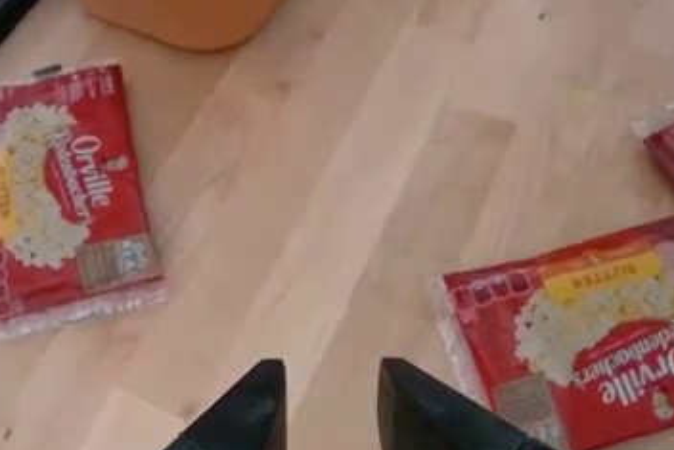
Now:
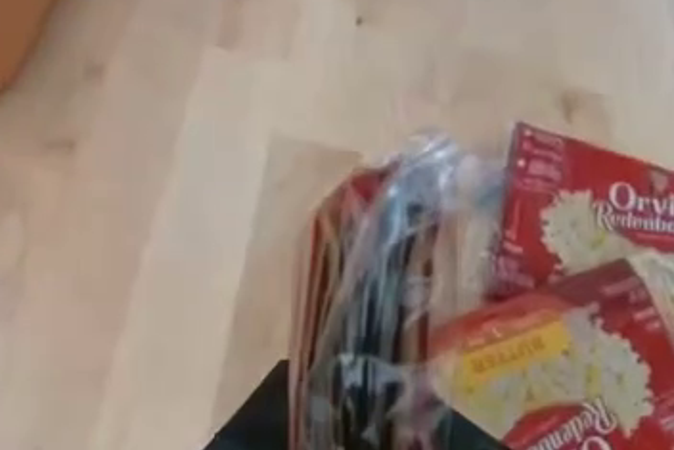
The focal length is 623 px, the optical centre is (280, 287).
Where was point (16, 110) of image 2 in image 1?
[252, 57]
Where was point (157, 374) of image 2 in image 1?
[317, 258]
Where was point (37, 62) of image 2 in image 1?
[273, 24]
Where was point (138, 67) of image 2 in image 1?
[348, 36]
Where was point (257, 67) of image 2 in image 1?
[443, 45]
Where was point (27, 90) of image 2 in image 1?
[263, 45]
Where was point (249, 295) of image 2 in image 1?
[398, 216]
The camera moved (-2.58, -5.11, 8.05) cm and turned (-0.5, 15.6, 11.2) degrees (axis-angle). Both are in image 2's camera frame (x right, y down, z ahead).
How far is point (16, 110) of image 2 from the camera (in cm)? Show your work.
In image 1: (252, 57)
Lens distortion: small
With the camera's turn undone = (252, 57) rotated by (0.5, -15.6, -11.2) degrees = (27, 64)
Disparity in y = 64 - 110 = -46 px
Pixels from centre = 64 - 287 = -223 px
Depth = (focal length * move down - pixels from centre * move ahead) / disparity = (623 * (-5.11) - (-223) * 8.05) / (-46) = (-3183.53 - (-1795.15)) / (-46) = -1388.38 / (-46) = 30.2 cm
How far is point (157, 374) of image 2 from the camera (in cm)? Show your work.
In image 1: (317, 258)
Lens distortion: small
With the camera's turn undone = (317, 258) rotated by (0.5, -15.6, -11.2) degrees = (139, 262)
Disparity in y = 262 - 374 = -112 px
Pixels from centre = 262 - 287 = -25 px
Depth = (focal length * move down - pixels from centre * move ahead) / disparity = (623 * (-5.11) - (-25) * 8.05) / (-112) = (-3183.53 - (-201.25)) / (-112) = -2982.28 / (-112) = 26.6 cm
